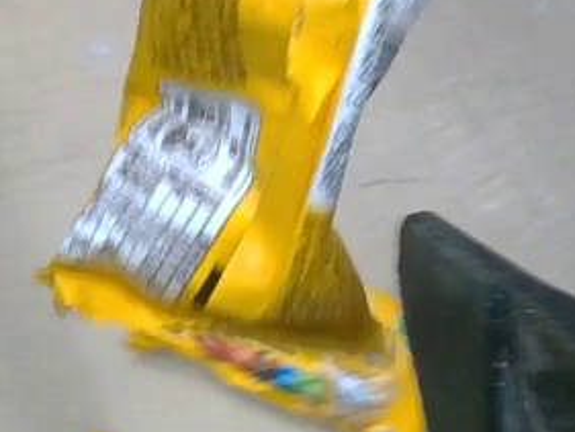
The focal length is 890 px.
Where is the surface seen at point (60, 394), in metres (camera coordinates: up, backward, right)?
(-0.074, -0.369, -0.095)

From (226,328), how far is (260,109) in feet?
0.125

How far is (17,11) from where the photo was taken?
45.5 cm

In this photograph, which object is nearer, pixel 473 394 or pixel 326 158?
pixel 473 394

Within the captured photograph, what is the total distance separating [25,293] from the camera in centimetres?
38.9

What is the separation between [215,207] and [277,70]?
2.5 centimetres

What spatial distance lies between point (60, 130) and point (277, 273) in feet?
0.996

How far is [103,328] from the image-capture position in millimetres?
379

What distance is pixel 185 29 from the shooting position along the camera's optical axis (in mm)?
148

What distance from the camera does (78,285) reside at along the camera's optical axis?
0.518ft

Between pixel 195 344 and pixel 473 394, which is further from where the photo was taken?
pixel 195 344

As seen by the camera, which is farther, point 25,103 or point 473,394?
point 25,103

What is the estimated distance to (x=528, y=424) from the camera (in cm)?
9.8

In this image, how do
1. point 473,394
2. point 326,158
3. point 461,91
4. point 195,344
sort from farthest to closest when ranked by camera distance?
point 461,91 → point 195,344 → point 326,158 → point 473,394

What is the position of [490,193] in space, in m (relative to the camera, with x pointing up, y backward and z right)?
(0.010, -0.385, 0.084)

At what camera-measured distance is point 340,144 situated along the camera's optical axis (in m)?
0.138

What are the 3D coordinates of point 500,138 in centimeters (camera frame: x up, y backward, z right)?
(3.4, -39.5, 9.1)

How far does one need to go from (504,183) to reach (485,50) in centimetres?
6.8

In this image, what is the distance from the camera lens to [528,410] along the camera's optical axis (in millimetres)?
98

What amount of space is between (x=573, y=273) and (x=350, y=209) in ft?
0.301

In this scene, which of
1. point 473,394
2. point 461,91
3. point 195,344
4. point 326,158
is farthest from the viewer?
point 461,91

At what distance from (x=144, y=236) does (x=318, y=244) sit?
0.098 feet

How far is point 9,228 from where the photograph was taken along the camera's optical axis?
403 mm
